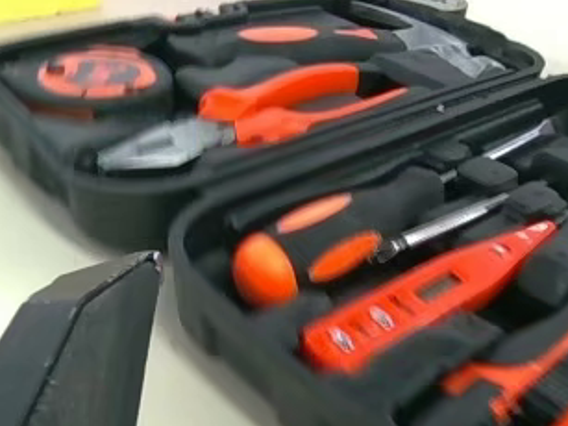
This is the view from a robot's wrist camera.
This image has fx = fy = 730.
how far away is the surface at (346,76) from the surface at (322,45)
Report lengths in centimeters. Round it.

3cm

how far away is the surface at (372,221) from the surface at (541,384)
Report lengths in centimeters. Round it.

7cm

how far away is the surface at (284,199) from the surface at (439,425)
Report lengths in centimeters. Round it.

9cm

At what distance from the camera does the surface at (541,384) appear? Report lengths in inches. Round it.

7in

